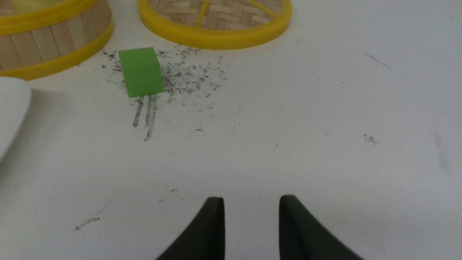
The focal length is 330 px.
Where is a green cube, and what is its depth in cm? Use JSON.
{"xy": [140, 71], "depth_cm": 31.7}
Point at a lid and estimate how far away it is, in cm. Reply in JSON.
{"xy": [216, 21], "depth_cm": 43.4}
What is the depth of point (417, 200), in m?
0.26
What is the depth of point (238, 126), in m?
0.31
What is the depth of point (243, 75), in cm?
37.1
